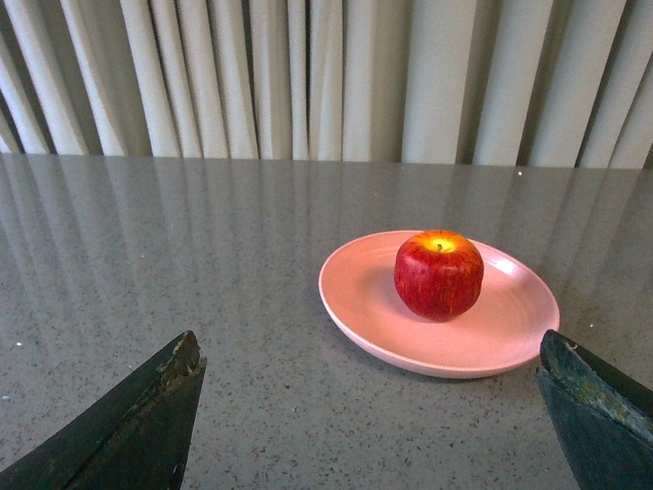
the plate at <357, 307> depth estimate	13.8 inches.
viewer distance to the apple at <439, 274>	11.9 inches.
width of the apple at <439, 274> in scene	2.6 inches.
